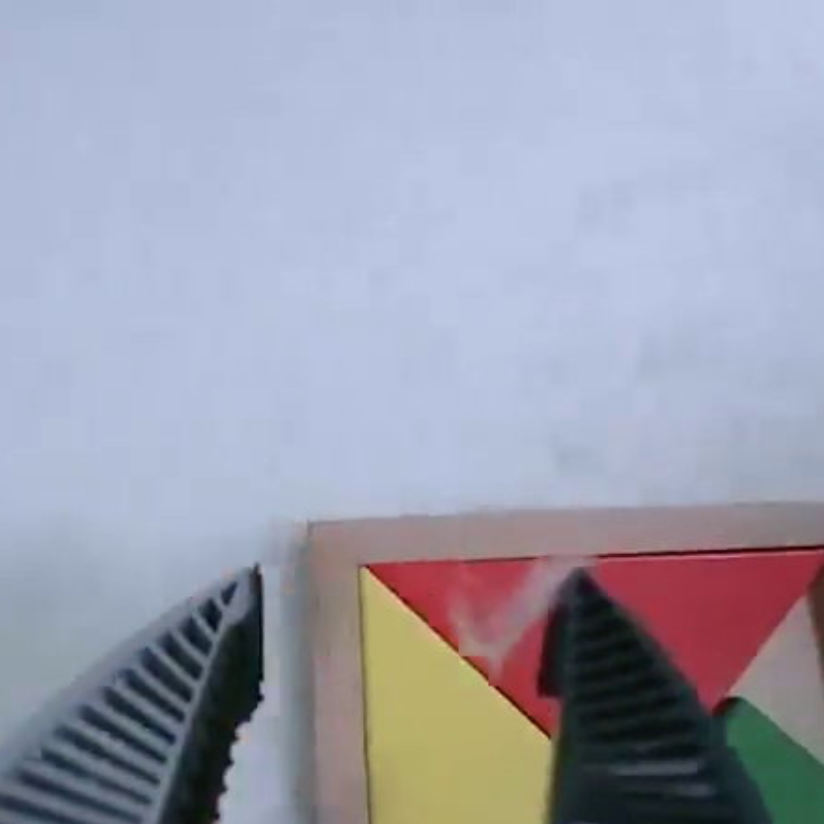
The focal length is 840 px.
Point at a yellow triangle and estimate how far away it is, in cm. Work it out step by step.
Position in the image: (455, 755)
Edge pixels: (366, 734), (535, 728)
Span in the image = sqrt((535 - 366)**2 + (734 - 728)**2) = 169 px
True span ~ 3.2 cm
Depth = focal length * true span / span in the image = 840 * 3.2 / 169 = 15.9 cm
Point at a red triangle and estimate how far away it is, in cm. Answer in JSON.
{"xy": [713, 606], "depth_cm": 16.8}
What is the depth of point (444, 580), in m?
0.170
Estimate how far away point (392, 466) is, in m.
0.186
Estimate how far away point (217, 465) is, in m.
0.187
